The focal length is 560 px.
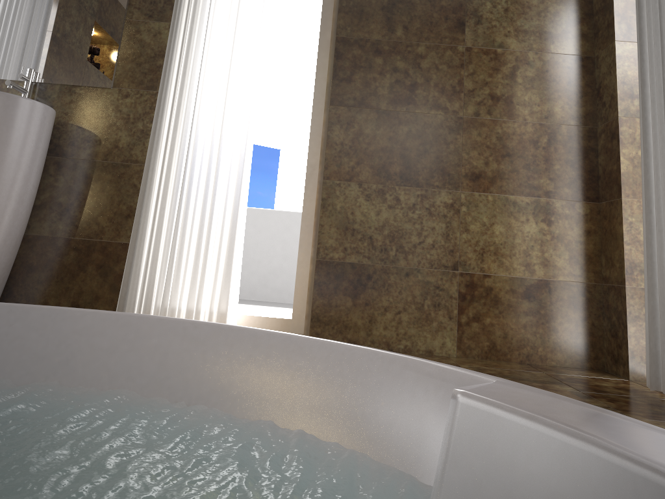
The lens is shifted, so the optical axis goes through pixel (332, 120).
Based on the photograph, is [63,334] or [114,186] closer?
[63,334]

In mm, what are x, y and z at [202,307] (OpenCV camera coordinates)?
(-564, 815, 2444)

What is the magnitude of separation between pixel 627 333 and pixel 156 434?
2047mm

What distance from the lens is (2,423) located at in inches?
32.1

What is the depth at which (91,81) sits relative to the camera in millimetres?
2695

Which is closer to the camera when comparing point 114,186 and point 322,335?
point 322,335

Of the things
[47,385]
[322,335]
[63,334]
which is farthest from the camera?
[322,335]

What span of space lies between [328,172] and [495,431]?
197 cm

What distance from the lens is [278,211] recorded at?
5.10m

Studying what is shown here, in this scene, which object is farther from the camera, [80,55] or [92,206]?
[80,55]

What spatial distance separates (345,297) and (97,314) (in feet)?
4.78

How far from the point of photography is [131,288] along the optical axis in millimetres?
2405

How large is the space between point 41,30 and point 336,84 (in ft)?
4.84

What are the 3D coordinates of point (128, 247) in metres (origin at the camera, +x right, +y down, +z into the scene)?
(-0.89, 0.56, 2.47)

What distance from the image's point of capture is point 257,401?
0.98 metres

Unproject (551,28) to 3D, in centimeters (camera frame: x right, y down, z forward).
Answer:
(108, -46, 278)

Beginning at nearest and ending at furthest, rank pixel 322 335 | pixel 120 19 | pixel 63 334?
pixel 63 334, pixel 322 335, pixel 120 19

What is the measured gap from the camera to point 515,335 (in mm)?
2424

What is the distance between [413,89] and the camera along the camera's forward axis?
270cm

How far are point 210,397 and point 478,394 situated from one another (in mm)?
540

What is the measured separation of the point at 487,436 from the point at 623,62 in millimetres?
2275

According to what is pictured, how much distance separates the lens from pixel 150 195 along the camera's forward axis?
2518 mm

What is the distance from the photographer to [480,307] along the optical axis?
8.05ft
